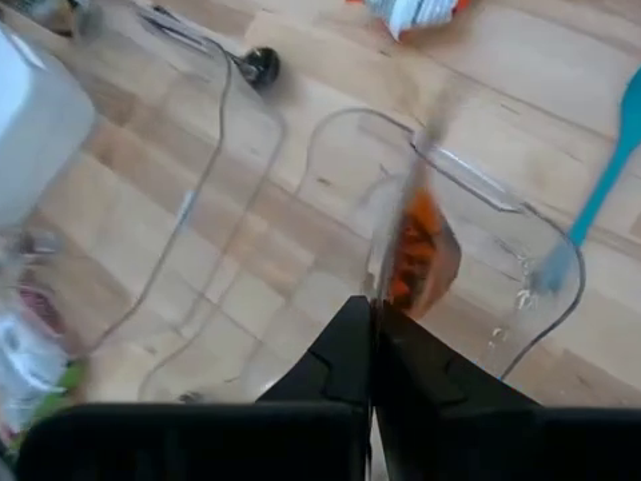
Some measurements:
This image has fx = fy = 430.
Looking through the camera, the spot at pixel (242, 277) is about 392 mm away.
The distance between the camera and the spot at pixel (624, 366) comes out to 279 mm.
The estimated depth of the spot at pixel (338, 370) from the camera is 67 mm.
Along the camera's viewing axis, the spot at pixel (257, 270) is 387 mm out.
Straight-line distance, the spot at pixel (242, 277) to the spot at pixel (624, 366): 299 mm.
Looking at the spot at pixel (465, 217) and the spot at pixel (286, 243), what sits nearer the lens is the spot at pixel (465, 217).
